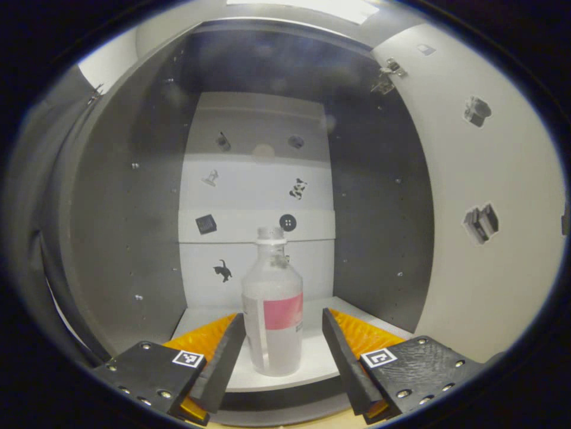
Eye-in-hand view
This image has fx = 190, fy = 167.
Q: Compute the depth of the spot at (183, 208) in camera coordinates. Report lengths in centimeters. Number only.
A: 38.4
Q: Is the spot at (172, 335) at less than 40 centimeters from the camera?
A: Yes.
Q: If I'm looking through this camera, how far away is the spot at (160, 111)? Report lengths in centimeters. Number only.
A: 19.6
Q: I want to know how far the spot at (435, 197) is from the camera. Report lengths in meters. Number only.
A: 0.189
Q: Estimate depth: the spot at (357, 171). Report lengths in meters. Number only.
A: 0.387
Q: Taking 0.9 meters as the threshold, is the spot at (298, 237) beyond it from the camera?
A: No.
